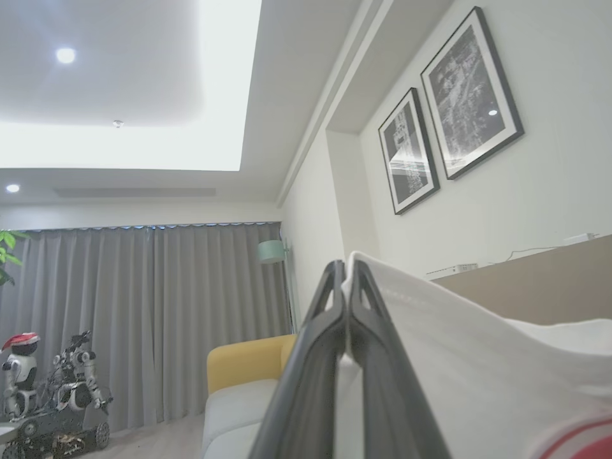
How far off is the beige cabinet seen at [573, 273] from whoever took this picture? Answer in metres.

0.690 metres.

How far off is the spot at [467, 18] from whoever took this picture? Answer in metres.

1.283 metres.

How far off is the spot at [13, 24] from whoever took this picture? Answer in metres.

1.814 metres.

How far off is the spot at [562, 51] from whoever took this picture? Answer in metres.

0.933 metres.

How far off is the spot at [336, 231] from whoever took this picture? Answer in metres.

2.209 metres.

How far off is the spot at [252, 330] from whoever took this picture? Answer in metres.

3.628 metres.

